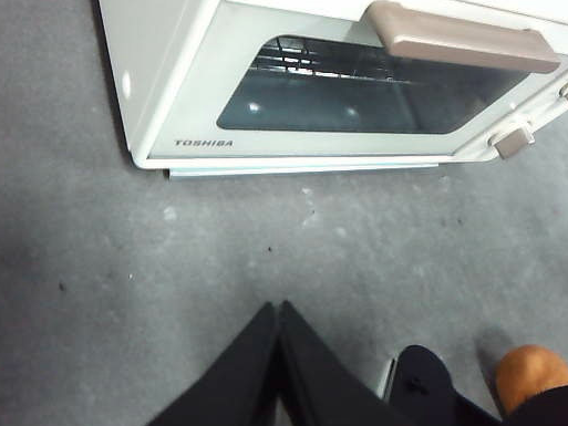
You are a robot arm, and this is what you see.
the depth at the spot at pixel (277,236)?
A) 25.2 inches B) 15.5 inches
B

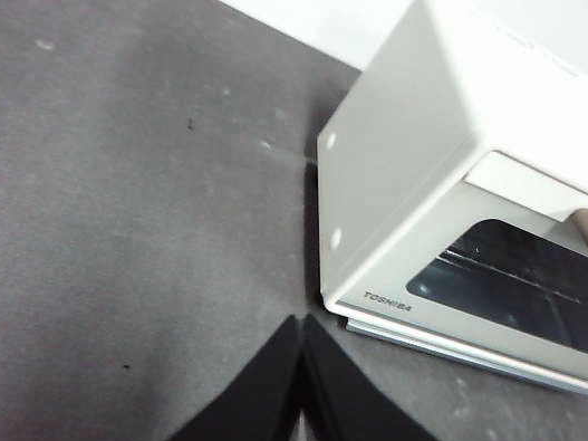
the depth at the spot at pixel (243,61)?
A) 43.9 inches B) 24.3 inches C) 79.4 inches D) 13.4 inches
B

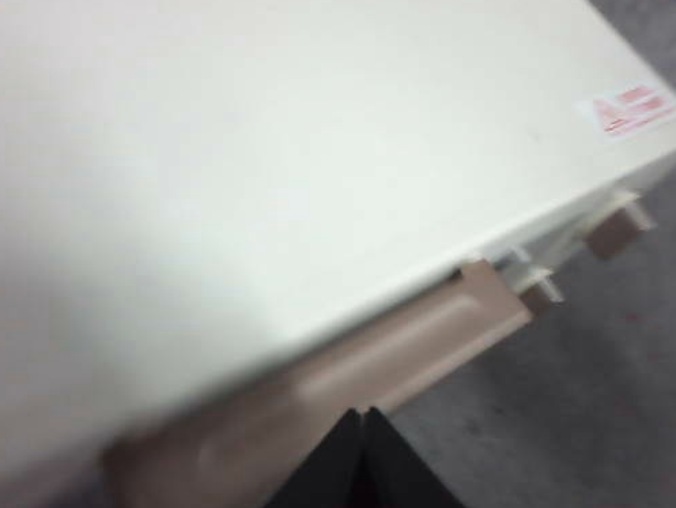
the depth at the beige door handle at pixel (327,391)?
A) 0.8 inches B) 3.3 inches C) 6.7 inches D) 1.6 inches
C

